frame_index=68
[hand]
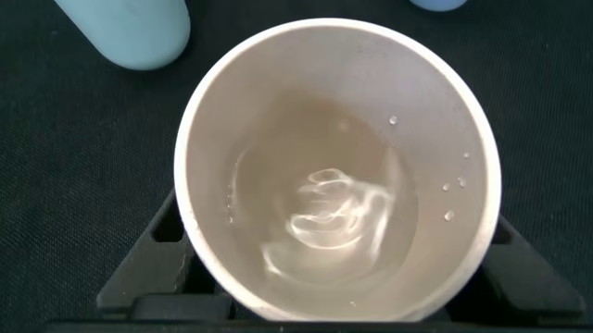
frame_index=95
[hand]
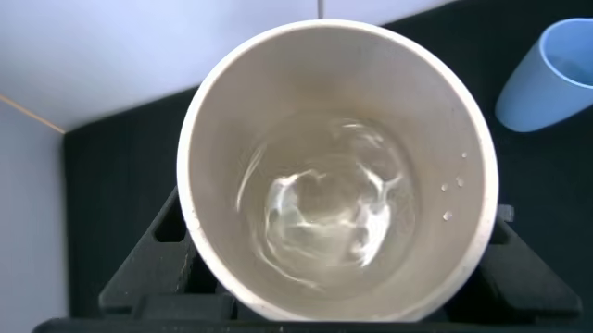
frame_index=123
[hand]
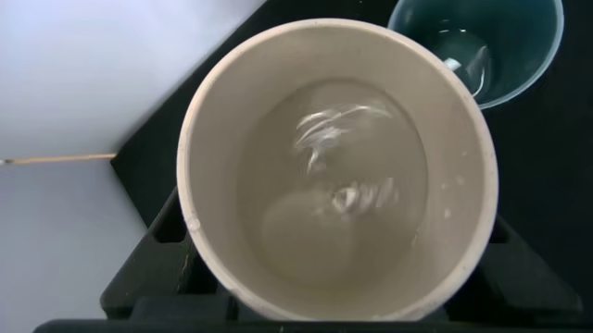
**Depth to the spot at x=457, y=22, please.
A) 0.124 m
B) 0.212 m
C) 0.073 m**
B

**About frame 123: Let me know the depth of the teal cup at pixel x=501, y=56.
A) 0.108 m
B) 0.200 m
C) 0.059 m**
B

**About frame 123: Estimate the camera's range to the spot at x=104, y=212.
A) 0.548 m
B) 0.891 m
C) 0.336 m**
C

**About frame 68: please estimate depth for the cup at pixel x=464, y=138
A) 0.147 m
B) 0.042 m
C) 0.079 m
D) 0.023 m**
C

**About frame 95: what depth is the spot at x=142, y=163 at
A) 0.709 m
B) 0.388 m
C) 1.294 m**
B

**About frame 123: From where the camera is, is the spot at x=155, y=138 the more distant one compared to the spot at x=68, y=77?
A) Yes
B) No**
A

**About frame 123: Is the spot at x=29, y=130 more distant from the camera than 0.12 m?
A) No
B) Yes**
B

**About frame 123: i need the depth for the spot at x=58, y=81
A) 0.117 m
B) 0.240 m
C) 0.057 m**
B

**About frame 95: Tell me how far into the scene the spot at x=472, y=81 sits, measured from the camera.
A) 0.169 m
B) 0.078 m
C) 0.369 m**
C

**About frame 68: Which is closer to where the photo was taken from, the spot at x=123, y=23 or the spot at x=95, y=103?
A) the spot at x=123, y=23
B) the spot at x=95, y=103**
A

